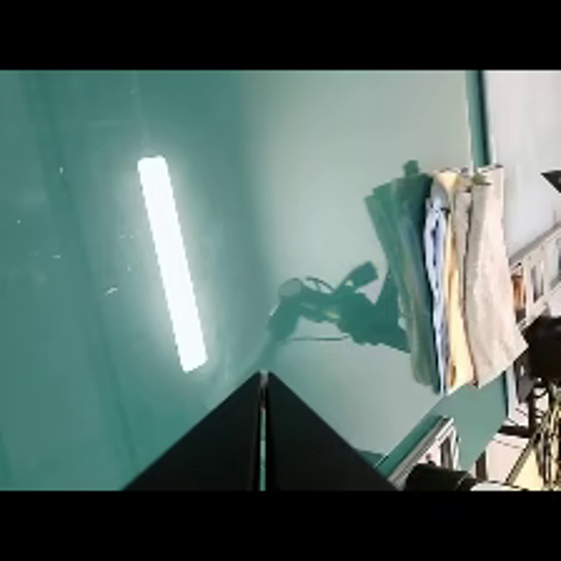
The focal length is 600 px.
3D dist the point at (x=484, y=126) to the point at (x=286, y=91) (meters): 0.529
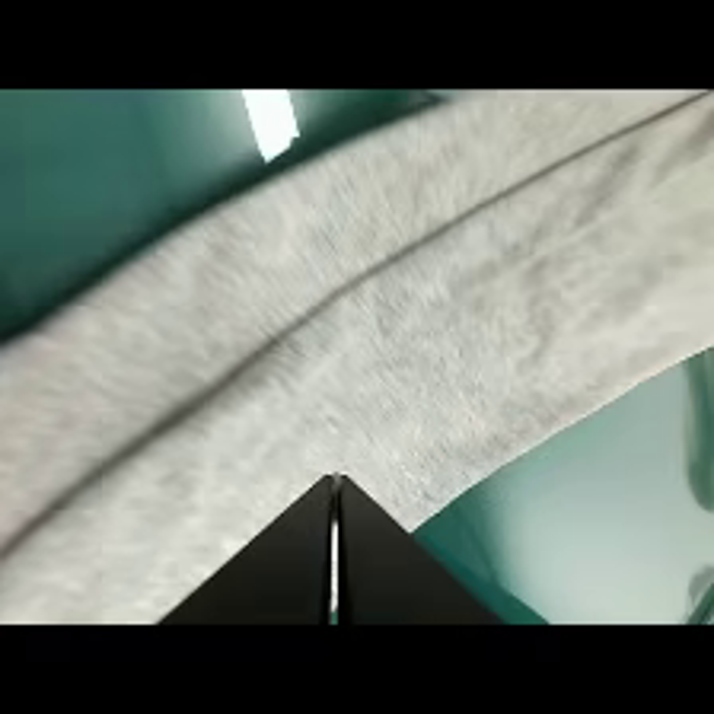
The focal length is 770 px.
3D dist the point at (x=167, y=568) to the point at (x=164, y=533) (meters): 0.010
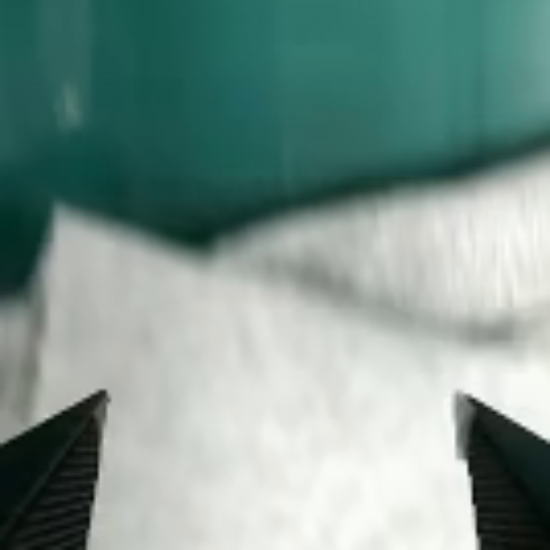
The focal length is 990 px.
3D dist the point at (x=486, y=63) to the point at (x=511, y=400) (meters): 0.098
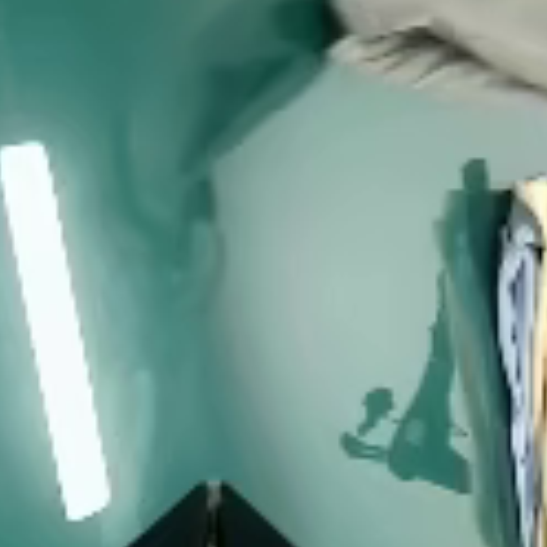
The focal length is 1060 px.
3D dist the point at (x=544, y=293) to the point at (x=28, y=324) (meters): 0.510
